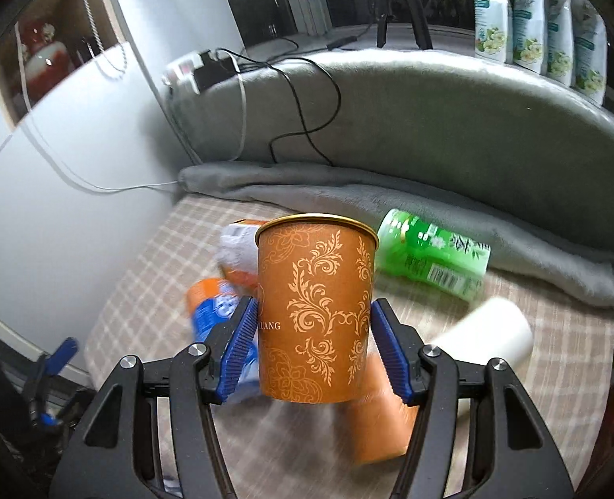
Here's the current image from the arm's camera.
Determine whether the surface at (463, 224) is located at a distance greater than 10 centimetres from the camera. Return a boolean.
True
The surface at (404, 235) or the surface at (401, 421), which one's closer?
The surface at (401, 421)
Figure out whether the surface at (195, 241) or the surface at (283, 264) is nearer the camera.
The surface at (283, 264)
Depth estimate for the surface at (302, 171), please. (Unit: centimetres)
34.4 centimetres
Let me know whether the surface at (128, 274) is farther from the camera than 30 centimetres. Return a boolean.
True
